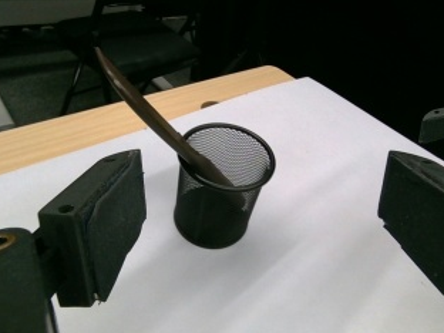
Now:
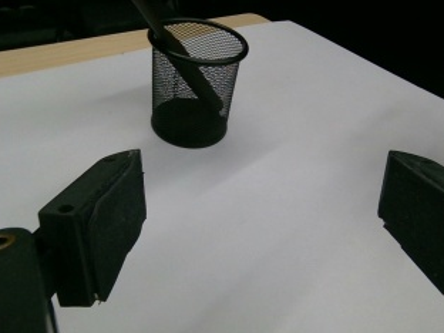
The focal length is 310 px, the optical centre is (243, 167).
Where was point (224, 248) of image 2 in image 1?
out of view
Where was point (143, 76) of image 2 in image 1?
[166, 156]
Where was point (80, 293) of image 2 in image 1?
on the gripper
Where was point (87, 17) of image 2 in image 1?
[107, 53]
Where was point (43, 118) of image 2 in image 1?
hidden
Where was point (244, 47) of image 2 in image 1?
[271, 162]
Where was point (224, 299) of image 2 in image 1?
out of view
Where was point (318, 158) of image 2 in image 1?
[337, 256]
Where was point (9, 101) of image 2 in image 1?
[38, 194]
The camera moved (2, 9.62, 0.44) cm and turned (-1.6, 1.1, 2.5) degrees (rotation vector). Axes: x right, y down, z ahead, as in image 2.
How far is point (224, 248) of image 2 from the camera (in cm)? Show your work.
In image 1: out of view, so can't triangulate
Depth by eye ≈ 24.6 cm
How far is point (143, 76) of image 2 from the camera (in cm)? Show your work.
In image 1: (166, 156)
Lens distortion: small
With the camera's turn undone = (166, 156) rotated by (1.6, -1.1, -2.5) degrees = (159, 151)
Shift in y = 151 - 76 = 75 px
Pixels from centre = 151 - 167 = -16 px
Depth = (focal length · move down - pixels from centre · move ahead) / shift = (310 · 9.62 - (-16) · 0.44) / 75 = (2982.2 - (-7.04)) / 75 = 2989.24 / 75 = 39.9 cm
